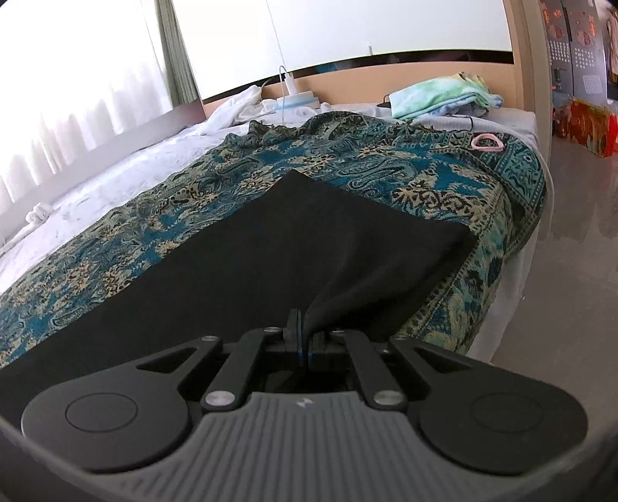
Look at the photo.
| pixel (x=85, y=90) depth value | 108 cm |
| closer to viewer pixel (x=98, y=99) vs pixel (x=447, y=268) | pixel (x=447, y=268) |
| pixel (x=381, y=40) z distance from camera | 61 cm |
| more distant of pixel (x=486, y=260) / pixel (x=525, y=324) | pixel (x=525, y=324) |
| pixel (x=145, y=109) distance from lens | 137 cm |
